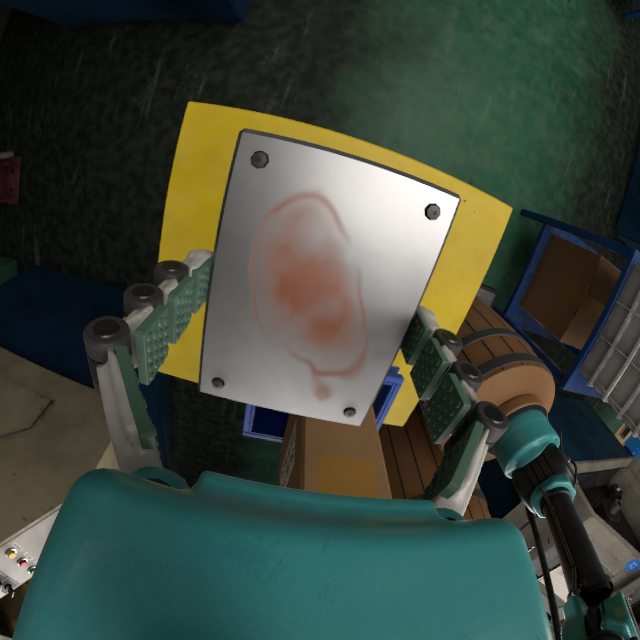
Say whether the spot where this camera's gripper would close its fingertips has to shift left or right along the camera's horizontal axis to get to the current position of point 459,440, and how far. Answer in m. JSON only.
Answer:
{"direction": "right", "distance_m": 0.052}

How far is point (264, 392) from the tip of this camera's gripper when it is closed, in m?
0.057

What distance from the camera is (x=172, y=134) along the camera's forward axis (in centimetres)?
100.1

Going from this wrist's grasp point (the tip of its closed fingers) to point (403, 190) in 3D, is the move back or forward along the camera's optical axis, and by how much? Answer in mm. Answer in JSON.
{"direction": "back", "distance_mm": 28}

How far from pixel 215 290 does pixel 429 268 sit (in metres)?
0.099

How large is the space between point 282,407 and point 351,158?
0.133m

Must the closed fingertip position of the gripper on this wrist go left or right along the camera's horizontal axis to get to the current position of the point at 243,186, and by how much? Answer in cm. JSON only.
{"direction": "left", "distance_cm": 2.8}

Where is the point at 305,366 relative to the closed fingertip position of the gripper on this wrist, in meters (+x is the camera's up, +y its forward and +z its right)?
(-0.031, 0.011, -0.003)

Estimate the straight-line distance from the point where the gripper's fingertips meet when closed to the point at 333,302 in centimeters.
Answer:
1.2

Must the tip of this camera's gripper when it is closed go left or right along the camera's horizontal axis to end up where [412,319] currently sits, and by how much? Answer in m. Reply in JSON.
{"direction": "right", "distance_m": 0.049}

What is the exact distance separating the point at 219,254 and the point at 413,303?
0.302 ft

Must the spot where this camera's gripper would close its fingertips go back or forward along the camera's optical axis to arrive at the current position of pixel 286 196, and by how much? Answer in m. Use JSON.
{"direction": "back", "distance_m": 0.027}

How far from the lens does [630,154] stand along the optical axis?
3.137ft

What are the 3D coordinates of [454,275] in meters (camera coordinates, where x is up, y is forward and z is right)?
(0.063, 0.417, 0.191)

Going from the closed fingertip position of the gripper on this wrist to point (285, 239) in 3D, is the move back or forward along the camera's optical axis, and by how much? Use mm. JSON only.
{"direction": "back", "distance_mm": 19}

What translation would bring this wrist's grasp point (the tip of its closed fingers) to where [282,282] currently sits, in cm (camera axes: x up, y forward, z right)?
(0.9, -1.0, -1.3)

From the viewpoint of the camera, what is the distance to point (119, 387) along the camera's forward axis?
2.51 inches

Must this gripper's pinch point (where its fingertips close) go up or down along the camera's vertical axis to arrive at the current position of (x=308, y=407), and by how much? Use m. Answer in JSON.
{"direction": "down", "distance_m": 0.057}

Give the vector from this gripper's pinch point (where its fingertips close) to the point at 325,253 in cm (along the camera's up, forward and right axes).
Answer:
(2.1, -1.6, 0.6)

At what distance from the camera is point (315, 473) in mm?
225
